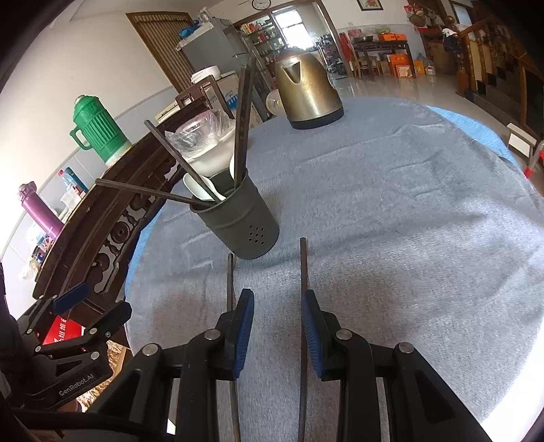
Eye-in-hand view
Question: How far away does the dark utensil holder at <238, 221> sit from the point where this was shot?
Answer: about 0.232 m

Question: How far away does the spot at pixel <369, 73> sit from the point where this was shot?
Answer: about 2.631 m

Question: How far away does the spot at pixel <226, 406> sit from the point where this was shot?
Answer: about 0.166 m

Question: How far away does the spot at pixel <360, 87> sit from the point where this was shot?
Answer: about 2.382 m

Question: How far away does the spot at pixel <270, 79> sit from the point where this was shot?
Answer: about 2.920 m

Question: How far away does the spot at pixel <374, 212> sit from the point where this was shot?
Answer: about 0.244 m

